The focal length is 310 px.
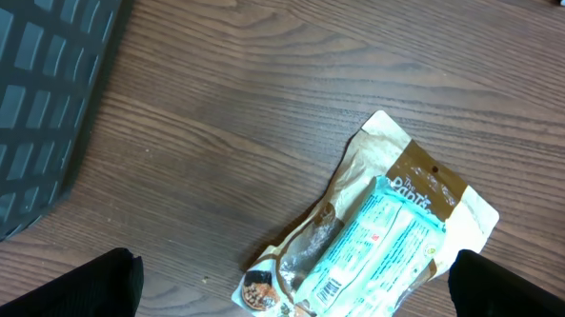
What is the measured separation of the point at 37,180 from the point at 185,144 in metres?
0.116

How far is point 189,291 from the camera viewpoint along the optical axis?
1.009 ft

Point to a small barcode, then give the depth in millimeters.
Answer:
(332, 290), 254 millimeters

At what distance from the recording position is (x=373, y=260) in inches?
9.88

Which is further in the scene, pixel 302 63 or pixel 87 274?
pixel 302 63

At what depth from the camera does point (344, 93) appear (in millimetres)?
296

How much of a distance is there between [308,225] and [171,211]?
0.133 meters

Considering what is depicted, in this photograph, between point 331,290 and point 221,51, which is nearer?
point 331,290

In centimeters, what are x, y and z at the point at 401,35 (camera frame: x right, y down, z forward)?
(11.4, -11.7, 29.3)

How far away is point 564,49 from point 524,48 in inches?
1.54

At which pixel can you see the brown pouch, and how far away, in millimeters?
(413, 162), 285 millimeters

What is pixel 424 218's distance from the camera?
0.832 feet

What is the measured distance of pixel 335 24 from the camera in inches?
11.48

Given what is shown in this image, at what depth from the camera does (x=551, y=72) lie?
0.972 feet

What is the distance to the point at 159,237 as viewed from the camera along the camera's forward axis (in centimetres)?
30.4

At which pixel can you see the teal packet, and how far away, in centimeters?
(379, 252), 25.1 centimeters

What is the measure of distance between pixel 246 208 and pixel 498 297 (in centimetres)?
24.7

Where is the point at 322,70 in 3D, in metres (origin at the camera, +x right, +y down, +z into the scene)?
(0.038, -0.083, 0.294)

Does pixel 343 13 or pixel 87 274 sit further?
pixel 343 13

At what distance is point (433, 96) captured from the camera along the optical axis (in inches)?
11.68
